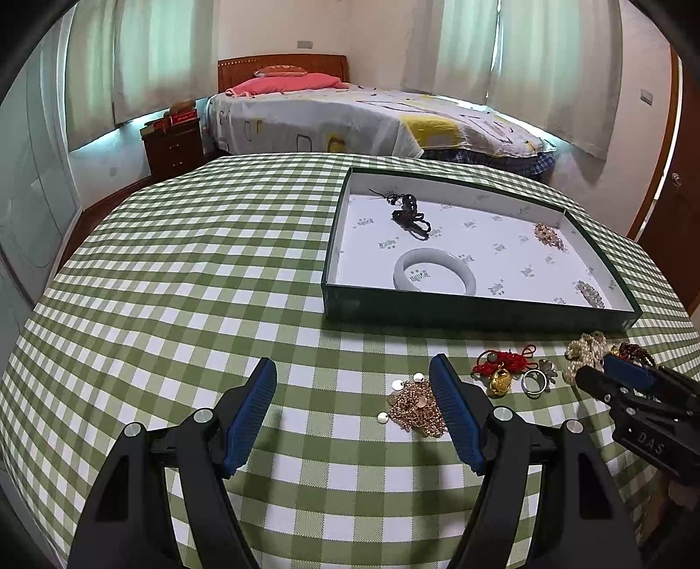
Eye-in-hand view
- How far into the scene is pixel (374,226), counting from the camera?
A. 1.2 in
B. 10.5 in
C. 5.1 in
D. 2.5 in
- B
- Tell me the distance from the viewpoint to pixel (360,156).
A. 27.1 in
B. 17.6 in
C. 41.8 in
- B
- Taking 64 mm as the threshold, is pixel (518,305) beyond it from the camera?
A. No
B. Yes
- B
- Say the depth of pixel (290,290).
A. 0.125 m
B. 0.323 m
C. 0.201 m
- C
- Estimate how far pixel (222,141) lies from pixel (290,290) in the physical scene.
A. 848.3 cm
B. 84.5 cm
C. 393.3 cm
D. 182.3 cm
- D
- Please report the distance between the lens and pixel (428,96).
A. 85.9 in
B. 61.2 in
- B
